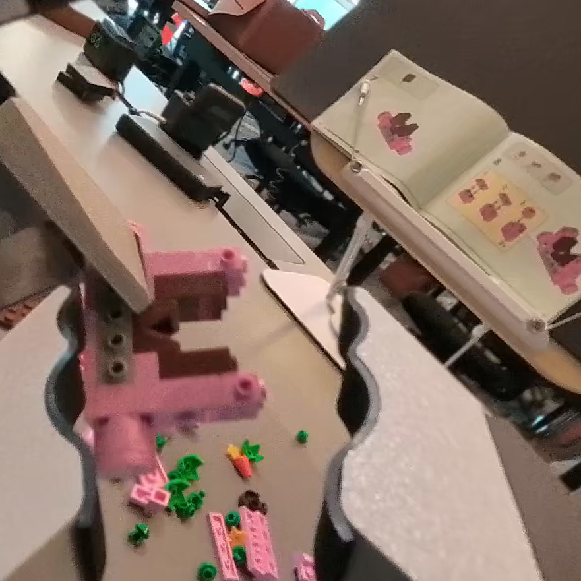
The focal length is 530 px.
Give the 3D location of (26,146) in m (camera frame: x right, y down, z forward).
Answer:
(-0.069, -0.037, 0.132)

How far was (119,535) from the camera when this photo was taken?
0.201 metres

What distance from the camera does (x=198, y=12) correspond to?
7.827 feet

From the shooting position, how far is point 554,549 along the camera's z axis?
71 millimetres

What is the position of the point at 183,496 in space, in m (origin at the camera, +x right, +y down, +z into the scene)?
(-0.052, 0.098, 0.235)

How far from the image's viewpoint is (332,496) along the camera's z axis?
0.250 ft

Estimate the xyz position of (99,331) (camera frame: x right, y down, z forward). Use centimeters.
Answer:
(-5.2, 1.2, 13.6)

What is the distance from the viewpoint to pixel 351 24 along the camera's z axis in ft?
1.785

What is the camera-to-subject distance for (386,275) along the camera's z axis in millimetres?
4372

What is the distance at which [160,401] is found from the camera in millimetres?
129

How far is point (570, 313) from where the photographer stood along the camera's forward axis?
1.418 feet

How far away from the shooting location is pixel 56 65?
633 millimetres
